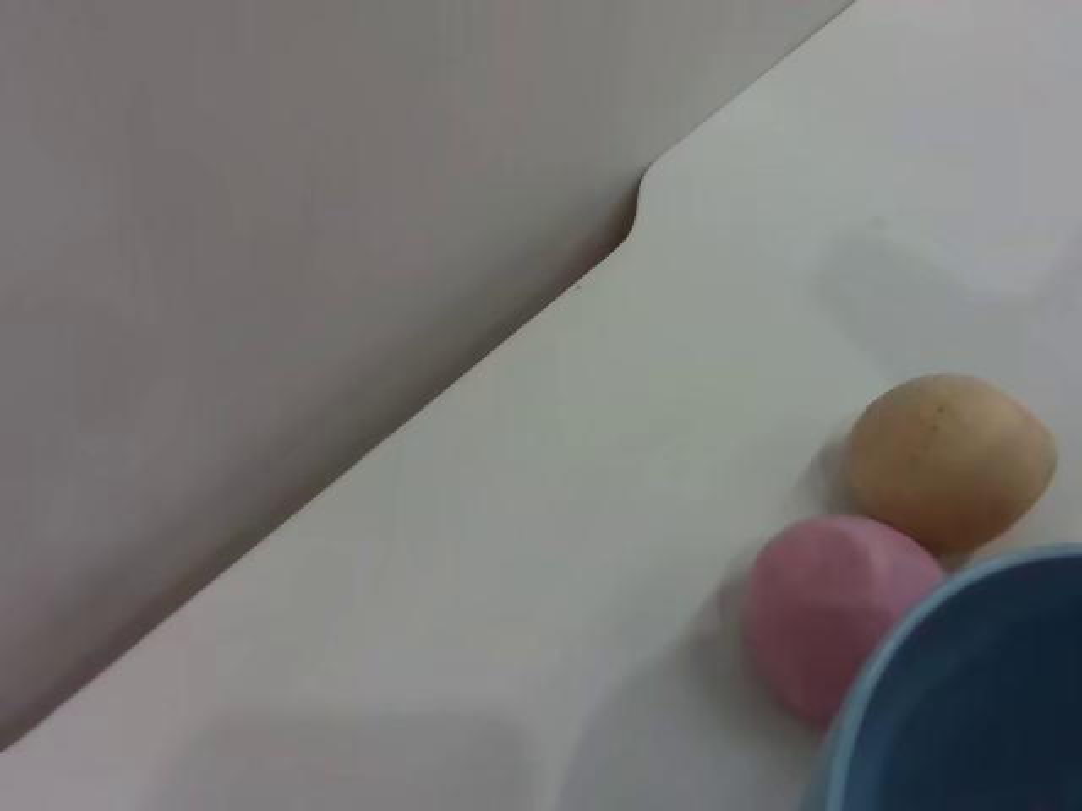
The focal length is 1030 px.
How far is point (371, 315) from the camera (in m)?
0.38
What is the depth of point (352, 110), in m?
0.31
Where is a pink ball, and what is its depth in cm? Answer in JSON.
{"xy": [836, 578], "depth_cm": 29.9}
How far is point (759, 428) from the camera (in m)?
0.39
